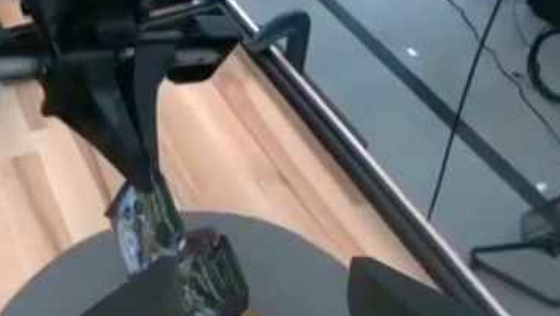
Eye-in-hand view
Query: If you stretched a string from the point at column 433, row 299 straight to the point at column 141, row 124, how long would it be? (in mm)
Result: Looks like 219 millimeters.
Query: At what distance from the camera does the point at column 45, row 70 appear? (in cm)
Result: Roughly 26 centimeters from the viewpoint.
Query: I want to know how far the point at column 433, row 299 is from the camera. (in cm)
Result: Looks like 9 centimeters.
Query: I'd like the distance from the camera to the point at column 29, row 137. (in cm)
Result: Close to 56 centimeters.
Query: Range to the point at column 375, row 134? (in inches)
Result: Estimated at 72 inches.
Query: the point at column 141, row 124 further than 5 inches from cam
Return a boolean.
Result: True
